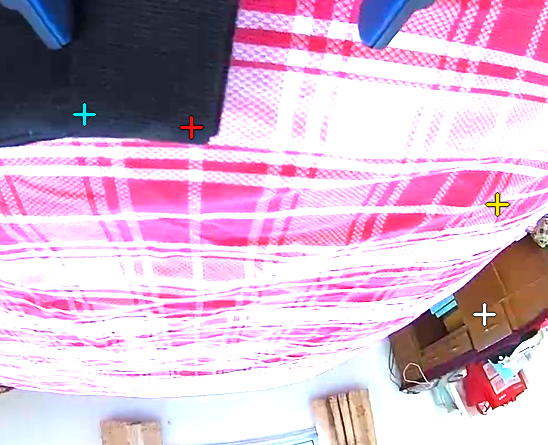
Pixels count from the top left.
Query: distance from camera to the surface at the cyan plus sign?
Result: 0.109 metres
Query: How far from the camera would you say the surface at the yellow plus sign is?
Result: 0.258 metres
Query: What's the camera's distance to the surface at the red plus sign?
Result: 0.119 metres
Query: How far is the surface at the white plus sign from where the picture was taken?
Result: 1.473 metres
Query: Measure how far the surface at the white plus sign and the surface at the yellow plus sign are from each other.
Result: 1.561 metres
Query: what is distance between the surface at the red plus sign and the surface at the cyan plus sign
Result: 0.040 metres
